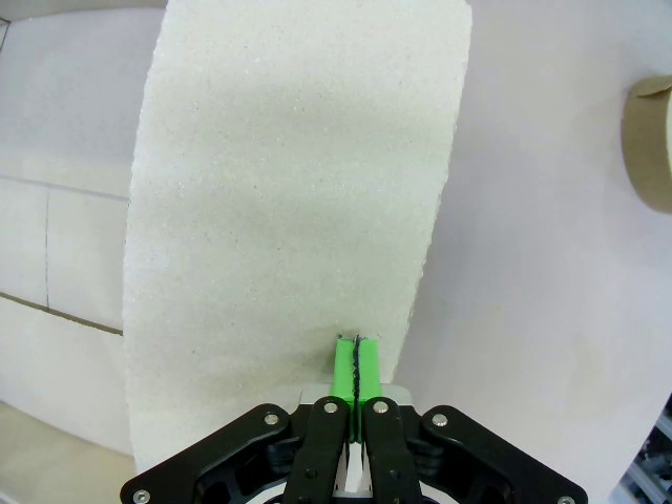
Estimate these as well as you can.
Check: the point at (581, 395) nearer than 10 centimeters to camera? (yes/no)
No

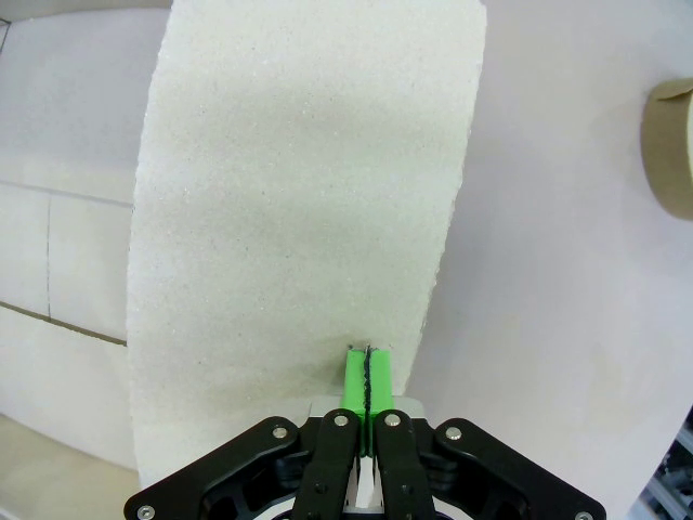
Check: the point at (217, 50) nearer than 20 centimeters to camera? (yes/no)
Yes

